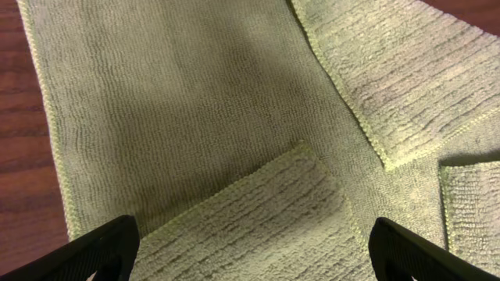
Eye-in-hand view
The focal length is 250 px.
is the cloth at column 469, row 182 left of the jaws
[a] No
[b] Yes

a

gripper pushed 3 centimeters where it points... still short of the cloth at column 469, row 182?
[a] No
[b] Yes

b

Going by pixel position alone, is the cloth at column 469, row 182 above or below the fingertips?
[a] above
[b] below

a

